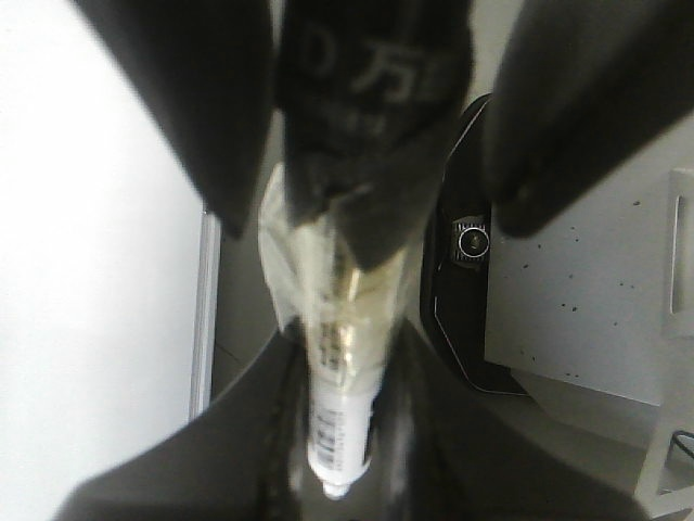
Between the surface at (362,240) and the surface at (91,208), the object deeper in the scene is the surface at (91,208).
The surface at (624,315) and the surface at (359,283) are 548 millimetres apart.
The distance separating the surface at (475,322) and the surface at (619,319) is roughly 358 millimetres.
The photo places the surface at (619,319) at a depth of 545 millimetres.
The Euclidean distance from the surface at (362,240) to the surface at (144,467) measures 36 millimetres.
